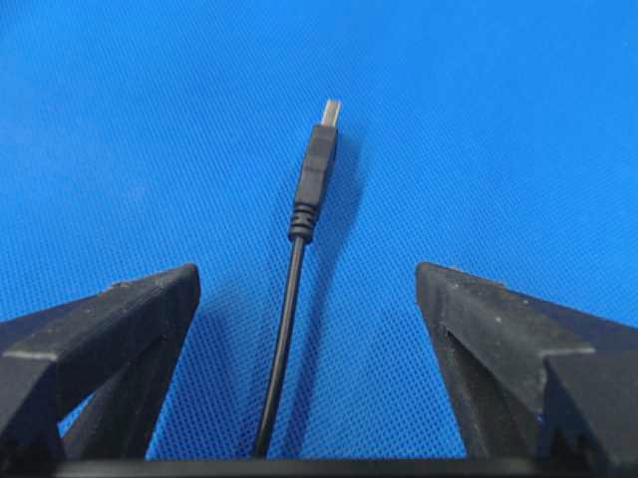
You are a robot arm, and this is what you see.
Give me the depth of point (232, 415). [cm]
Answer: 15.6 centimeters
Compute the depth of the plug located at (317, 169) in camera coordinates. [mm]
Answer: 177 millimeters
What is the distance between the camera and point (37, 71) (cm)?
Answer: 20.6 centimeters
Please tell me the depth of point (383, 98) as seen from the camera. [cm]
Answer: 20.8 centimeters
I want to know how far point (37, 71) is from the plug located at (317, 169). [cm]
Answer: 10.0 centimeters
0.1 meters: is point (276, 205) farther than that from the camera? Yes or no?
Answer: yes
